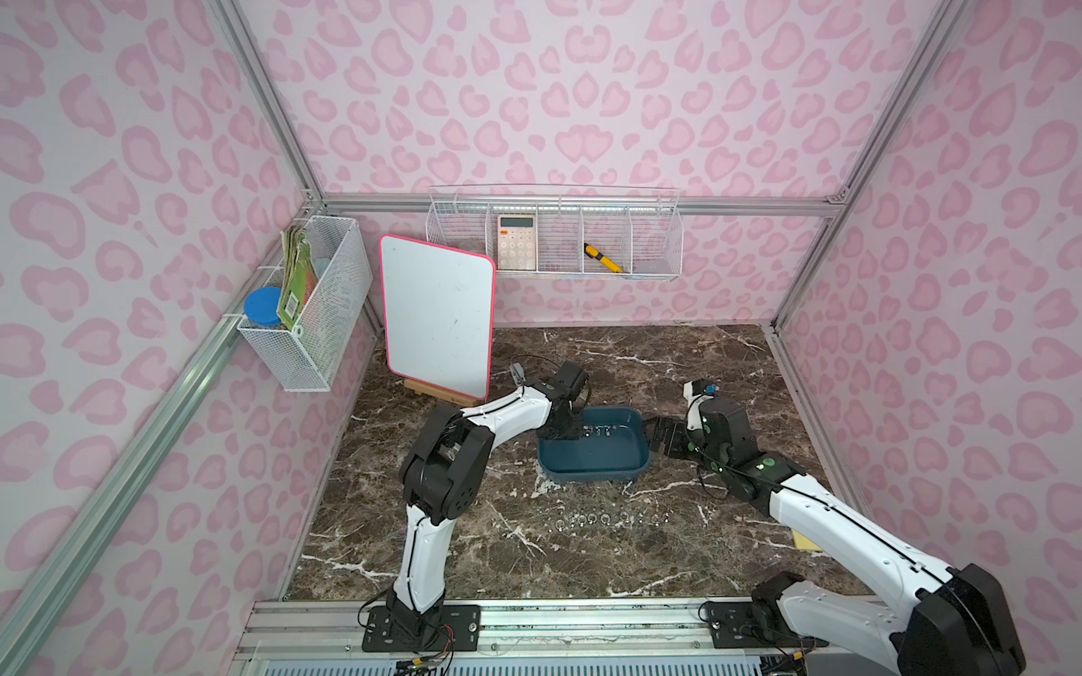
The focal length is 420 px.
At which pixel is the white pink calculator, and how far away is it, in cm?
(517, 232), 96.4 cm
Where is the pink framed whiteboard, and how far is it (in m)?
(431, 315), 1.360 m
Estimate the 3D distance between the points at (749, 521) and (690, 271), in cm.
63.2
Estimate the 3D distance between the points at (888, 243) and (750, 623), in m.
0.801
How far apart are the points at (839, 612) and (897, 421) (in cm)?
49.8
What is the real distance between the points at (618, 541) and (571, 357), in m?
0.492
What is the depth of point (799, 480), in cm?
56.2
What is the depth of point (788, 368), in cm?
115.8
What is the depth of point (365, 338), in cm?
122.6
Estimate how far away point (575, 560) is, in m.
0.825
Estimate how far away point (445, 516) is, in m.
0.539
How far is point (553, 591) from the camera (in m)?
0.791
